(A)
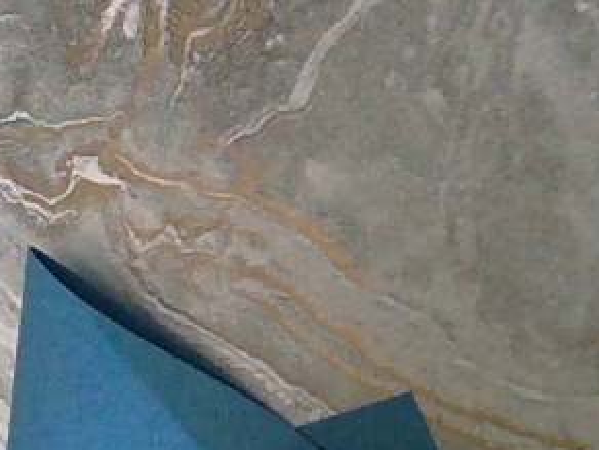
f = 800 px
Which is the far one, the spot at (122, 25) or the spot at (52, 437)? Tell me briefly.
The spot at (52, 437), I'd say.
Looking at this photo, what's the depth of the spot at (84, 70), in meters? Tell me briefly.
Approximately 0.105 m.
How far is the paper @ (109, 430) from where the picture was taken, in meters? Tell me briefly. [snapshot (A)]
Its depth is about 0.114 m.
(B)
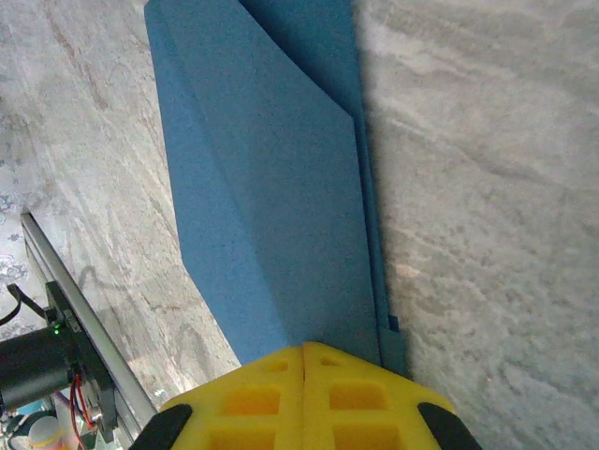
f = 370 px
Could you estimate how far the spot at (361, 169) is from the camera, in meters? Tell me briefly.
The depth is 0.072 m.
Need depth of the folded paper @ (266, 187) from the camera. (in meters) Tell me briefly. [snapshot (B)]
It's about 0.093 m away.
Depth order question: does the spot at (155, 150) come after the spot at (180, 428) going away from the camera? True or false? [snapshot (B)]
True.
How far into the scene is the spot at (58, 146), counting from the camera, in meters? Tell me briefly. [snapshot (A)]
0.112 m or so.
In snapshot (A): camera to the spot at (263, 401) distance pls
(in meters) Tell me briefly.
The depth is 0.095 m.
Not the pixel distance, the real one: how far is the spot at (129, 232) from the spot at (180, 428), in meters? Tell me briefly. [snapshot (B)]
About 0.151 m.
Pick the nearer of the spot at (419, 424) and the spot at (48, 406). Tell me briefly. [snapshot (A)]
The spot at (419, 424), it seems.
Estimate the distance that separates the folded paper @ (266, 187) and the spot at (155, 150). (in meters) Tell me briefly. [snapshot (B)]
About 0.075 m.
